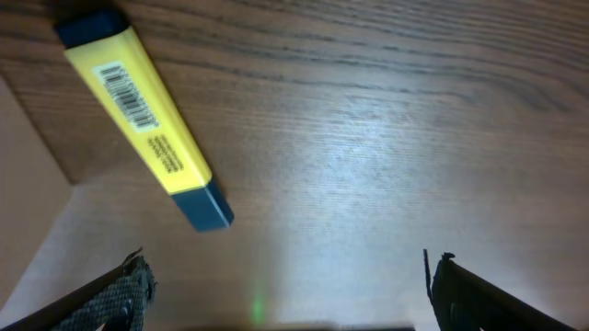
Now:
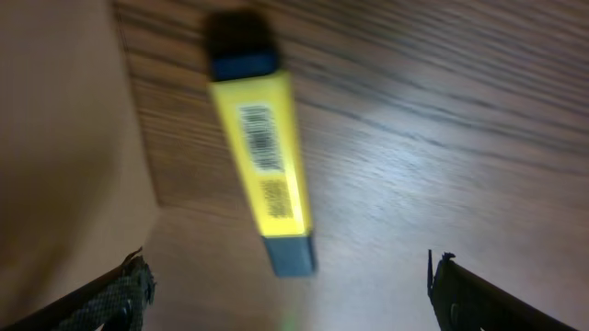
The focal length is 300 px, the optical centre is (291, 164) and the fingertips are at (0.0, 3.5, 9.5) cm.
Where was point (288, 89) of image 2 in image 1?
[134, 45]
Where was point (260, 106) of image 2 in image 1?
[114, 65]
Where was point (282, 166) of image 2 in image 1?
[155, 120]
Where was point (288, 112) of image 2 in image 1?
[142, 67]
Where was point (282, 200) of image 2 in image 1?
[169, 154]
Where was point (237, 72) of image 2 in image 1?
[84, 36]
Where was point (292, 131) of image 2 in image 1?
[154, 86]
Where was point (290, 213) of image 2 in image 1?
[181, 166]
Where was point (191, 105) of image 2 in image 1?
[64, 78]
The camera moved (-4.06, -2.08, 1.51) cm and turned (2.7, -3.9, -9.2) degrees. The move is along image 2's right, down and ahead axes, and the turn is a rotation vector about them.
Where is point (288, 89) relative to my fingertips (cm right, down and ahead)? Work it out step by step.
Same point in image 1: (134, 45)
Lens distortion: small
Without the rotation = (134, 45) rotated by (-2.7, 3.9, 9.2) degrees = (180, 44)
Disparity in x = 180 − 288 = -108 px
Pixels from centre = 180 − 291 = -111 px
Depth = (focal length × move right − pixels from centre × move ahead) / disparity = (300 × (-4.06) − (-111) × 1.51) / (-108) = (-1218 − (-167.61)) / (-108) = -1050.39 / (-108) = 9.7 cm
Right of the camera = (x − centre x) × depth / focal length = (288 − 291) × 9.7 / 300 = -0.1 cm
Down from the camera = (y − centre y) × depth / focal length = (89 − 164) × 9.7 / 300 = -2.4 cm
Offset = (right, down, depth) − fingertips = (-0.1, -2.4, 9.7) − (0.0, 3.5, 9.5) = (-0.1, -5.9, 0.2) cm
If I closed now, would that point be between the fingertips? no
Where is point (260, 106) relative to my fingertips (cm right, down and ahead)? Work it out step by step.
Same point in image 1: (114, 65)
Lens distortion: small
Without the rotation = (114, 65) rotated by (-2.7, 3.9, 9.2) degrees = (159, 60)
Disparity in x = 159 − 260 = -101 px
Pixels from centre = 159 − 291 = -132 px
Depth = (focal length × move right − pixels from centre × move ahead) / disparity = (300 × (-4.06) − (-132) × 1.51) / (-101) = (-1218 − (-199.32)) / (-101) = -1018.68 / (-101) = 10.1 cm
Right of the camera = (x − centre x) × depth / focal length = (260 − 291) × 10.1 / 300 = -1.0 cm
Down from the camera = (y − centre y) × depth / focal length = (106 − 164) × 10.1 / 300 = -2.0 cm
Offset = (right, down, depth) − fingertips = (-1.0, -2.0, 10.1) − (0.0, 3.5, 9.5) = (-1.0, -5.5, 0.6) cm
If I closed now, would that point be between the fingertips? no
